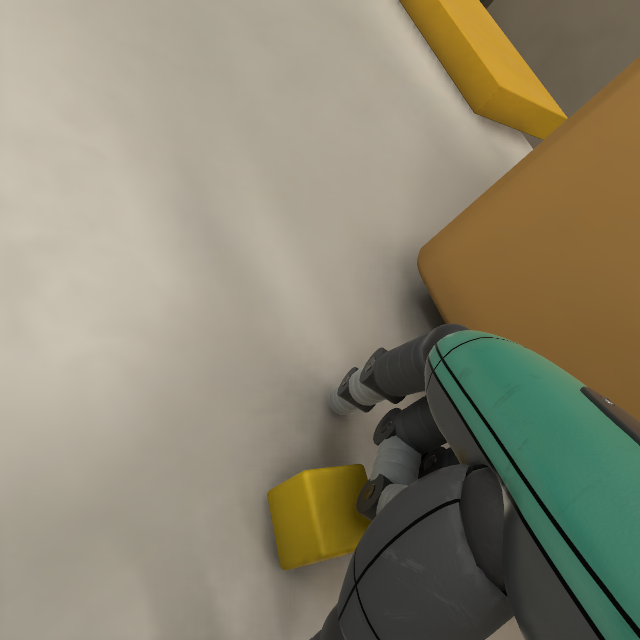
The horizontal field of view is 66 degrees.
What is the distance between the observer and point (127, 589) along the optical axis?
145 mm

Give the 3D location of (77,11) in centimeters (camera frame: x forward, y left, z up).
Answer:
(26.8, 13.2, 16.8)

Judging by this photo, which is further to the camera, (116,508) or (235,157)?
(235,157)

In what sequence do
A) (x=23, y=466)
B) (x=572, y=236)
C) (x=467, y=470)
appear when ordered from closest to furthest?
(x=467, y=470) < (x=23, y=466) < (x=572, y=236)

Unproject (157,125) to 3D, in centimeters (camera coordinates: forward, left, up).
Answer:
(25.7, 8.5, 10.1)

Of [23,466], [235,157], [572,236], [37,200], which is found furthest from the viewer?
[235,157]

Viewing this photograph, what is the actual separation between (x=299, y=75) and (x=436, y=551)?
1.211 feet

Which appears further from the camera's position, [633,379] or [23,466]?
[633,379]

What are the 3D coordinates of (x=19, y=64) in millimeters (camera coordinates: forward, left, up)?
(225, 138, 117)

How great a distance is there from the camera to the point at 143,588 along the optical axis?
0.483 ft

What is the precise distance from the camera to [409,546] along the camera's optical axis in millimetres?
93

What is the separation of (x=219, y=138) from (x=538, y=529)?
0.857 ft

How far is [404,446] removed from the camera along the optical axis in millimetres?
173

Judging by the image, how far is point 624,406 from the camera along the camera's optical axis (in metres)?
0.206

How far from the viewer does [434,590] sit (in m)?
0.089

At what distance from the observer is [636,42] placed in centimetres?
265.3

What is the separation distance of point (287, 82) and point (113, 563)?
0.328m

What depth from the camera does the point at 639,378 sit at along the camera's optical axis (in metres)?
0.202

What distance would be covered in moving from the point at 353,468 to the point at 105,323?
10.6 cm

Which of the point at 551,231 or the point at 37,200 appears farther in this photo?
the point at 551,231

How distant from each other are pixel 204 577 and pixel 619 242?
0.666 ft

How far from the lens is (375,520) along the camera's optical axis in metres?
0.105

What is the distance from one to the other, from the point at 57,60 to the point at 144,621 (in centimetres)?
24.8
